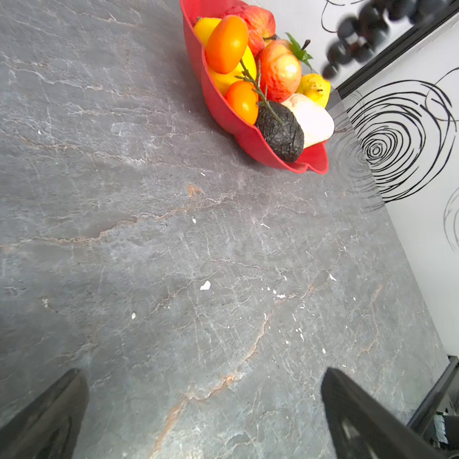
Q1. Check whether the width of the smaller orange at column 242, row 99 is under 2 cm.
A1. No

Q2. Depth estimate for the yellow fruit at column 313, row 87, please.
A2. Approx. 33.7 cm

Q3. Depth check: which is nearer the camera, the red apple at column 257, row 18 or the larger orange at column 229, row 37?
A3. The larger orange

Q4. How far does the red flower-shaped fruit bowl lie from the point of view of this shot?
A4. Approx. 24.2 cm

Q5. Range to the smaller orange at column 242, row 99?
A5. Approx. 24.5 cm

